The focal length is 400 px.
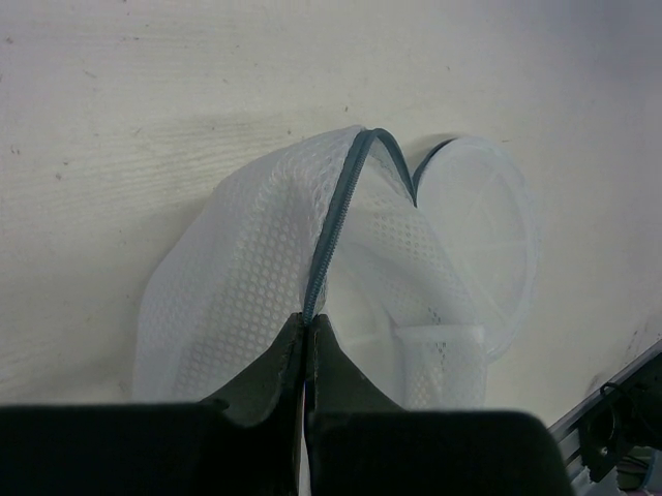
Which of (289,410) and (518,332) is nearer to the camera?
(289,410)

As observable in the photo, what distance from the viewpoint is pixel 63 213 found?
0.18 m

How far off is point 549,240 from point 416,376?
220 millimetres

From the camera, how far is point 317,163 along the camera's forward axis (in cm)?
14.4

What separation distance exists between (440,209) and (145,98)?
205 millimetres

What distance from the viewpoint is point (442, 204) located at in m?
0.30

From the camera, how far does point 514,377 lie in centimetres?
35.4

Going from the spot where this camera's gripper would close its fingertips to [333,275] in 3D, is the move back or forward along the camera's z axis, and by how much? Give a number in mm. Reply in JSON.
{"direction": "forward", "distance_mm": 104}

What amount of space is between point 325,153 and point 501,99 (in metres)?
0.25

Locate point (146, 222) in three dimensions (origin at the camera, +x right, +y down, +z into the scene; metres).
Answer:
(-0.095, -0.014, 0.199)

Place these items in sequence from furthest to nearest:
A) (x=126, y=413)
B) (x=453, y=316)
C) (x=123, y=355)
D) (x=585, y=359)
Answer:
(x=585, y=359) → (x=453, y=316) → (x=123, y=355) → (x=126, y=413)

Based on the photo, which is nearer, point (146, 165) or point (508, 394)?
point (146, 165)

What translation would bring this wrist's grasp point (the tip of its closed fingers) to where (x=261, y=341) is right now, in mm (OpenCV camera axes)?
(-20, 9, 3)

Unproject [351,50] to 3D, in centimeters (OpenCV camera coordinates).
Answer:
(0.9, -12.9, 25.7)

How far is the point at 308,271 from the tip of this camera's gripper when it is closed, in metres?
0.02

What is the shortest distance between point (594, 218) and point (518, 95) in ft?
0.54

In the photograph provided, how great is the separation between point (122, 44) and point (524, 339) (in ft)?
1.20

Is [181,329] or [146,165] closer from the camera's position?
[181,329]

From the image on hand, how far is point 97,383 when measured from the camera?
19.0 centimetres

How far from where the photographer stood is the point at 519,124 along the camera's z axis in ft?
1.14

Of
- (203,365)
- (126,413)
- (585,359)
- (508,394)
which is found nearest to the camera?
(126,413)

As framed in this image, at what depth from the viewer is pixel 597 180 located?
0.42m

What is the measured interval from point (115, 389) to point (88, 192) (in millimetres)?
95

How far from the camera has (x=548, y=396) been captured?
1.254 feet

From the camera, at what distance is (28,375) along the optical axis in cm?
17.6

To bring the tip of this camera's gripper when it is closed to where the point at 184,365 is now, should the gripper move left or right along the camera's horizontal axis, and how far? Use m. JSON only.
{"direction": "left", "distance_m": 0.053}

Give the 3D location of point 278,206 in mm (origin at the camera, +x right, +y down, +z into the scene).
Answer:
(-21, -16, 144)
